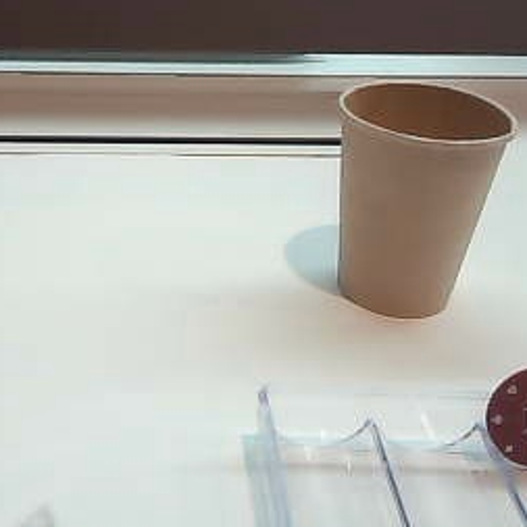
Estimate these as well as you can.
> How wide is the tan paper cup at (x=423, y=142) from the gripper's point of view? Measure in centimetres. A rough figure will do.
6
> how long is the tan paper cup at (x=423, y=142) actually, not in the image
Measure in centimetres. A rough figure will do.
11
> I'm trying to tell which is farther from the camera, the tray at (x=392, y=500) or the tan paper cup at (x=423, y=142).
tan paper cup
